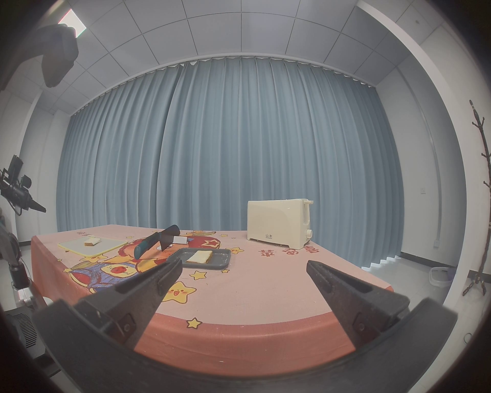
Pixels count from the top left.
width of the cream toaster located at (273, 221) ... 0.15 m
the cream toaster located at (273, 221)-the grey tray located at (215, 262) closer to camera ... the grey tray
